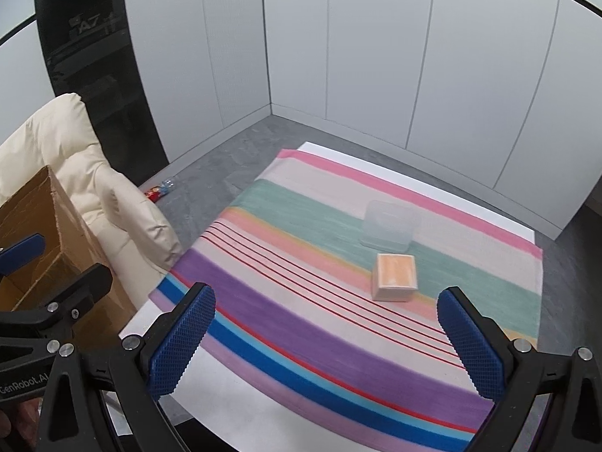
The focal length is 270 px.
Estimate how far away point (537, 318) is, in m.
0.301
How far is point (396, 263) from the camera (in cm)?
33.3
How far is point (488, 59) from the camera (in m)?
0.737
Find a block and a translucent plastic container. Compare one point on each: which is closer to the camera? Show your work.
Block: at (394, 276), depth: about 32.1 cm
Translucent plastic container: at (389, 227), depth: about 39.8 cm
Compare the depths: 32.1 < 39.8
Closer: block
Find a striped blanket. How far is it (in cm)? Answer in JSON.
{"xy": [377, 373], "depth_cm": 27.6}
